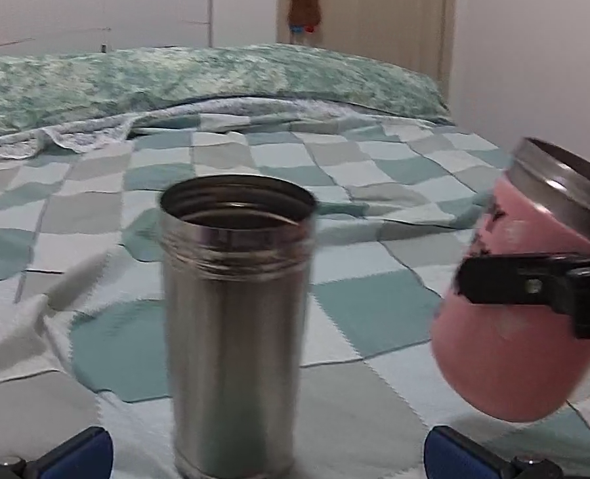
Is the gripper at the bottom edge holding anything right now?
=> No, its blue-tipped fingers are open and not holding anything.
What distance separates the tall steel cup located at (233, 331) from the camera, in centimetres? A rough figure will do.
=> 18 centimeters
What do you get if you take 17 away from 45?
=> Taking 17 away from 45 leaves 28.
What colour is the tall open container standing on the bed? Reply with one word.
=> Silver
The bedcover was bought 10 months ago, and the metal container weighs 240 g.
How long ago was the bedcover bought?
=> 10 months ago
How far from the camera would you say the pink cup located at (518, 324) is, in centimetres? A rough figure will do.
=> 18 centimeters
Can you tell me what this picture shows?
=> An open metal container stands on a patchwork bedcover, with a tilted pink cup held by a black clamp on the right and a patterned green bundle of fabric behind.
